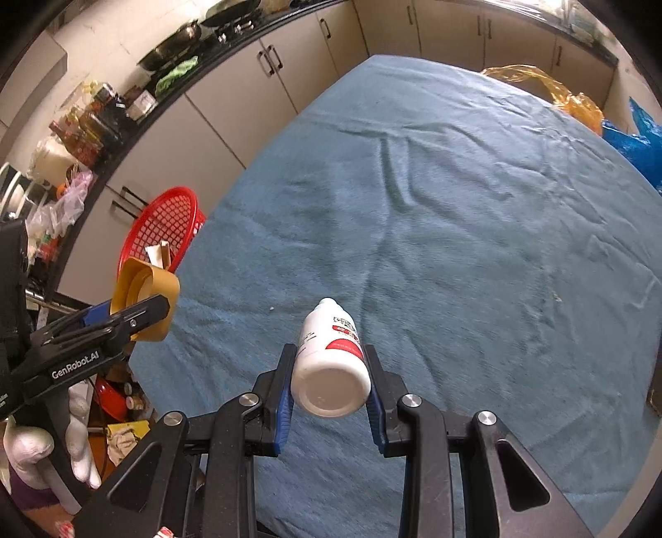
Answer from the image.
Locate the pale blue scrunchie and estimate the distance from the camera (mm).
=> Not in frame.
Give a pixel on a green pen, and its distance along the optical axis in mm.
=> Not found.
